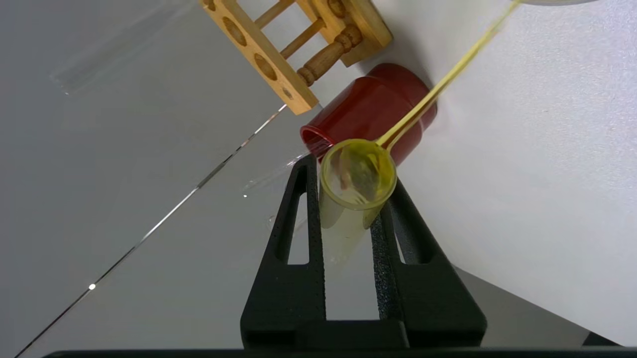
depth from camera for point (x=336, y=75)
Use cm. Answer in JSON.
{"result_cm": 35.0}
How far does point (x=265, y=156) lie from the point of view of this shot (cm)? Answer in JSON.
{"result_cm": 43.7}
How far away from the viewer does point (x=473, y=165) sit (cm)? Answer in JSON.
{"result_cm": 28.7}
